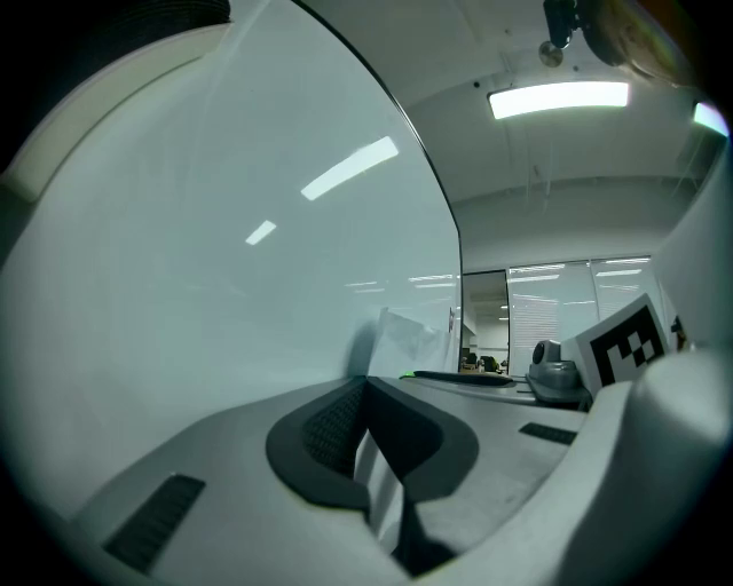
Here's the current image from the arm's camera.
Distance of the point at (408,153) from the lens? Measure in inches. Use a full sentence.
From where the picture was taken, the point at (408,153) is about 8.1 inches away.
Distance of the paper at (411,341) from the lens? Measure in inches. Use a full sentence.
From where the picture was taken, the paper at (411,341) is about 6.0 inches away.
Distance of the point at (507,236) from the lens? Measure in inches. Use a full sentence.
From where the picture was taken, the point at (507,236) is about 81.4 inches away.
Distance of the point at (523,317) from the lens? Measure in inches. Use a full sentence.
From where the picture was taken, the point at (523,317) is about 70.1 inches away.
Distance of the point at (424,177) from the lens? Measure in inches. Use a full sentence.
From where the picture was taken, the point at (424,177) is about 10.1 inches away.
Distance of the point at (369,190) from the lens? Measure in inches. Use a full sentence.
From where the picture was taken, the point at (369,190) is about 4.9 inches away.
